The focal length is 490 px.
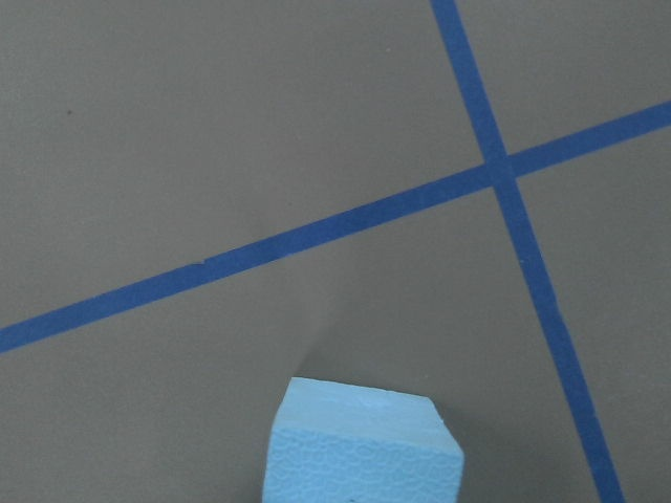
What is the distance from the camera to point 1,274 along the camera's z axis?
207 mm

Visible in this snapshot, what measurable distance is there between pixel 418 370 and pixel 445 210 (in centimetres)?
6.9

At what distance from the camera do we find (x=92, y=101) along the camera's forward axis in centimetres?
20.6

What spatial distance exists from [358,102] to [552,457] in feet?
0.57

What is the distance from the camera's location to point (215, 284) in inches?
8.16

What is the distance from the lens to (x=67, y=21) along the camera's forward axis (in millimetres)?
206

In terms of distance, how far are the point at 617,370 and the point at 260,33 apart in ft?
0.69

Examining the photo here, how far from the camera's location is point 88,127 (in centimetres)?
20.7

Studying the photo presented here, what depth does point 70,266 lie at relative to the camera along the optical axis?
8.15 inches

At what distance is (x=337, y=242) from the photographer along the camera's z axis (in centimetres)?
20.7

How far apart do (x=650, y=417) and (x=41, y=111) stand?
29.1cm

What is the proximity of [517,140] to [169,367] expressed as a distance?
177mm

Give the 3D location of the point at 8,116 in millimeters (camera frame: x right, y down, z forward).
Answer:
(-139, -58, 206)

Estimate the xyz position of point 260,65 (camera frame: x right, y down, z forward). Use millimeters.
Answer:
(-32, -80, 206)

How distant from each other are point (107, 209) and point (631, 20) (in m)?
0.24

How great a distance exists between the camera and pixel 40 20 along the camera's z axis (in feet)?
0.68

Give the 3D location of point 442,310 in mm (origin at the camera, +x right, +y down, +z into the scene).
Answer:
(46, 24, 207)

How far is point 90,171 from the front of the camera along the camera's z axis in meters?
0.21
